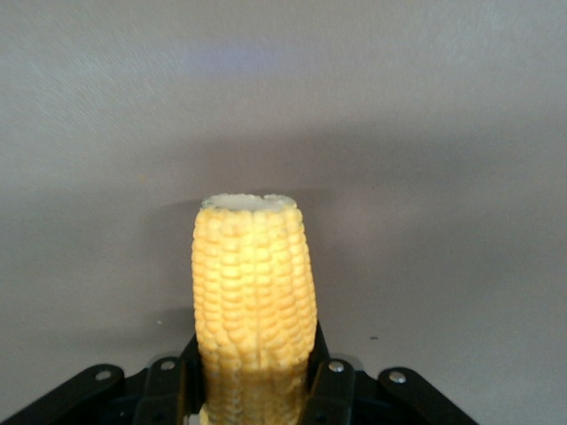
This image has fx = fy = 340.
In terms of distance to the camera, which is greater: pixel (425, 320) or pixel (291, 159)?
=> Pixel (425, 320)
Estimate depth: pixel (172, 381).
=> Approximately 4.1 inches
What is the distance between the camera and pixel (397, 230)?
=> Approximately 6.3 inches
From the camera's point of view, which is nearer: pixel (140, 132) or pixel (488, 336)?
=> Pixel (140, 132)
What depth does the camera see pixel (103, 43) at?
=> Approximately 5.0 inches
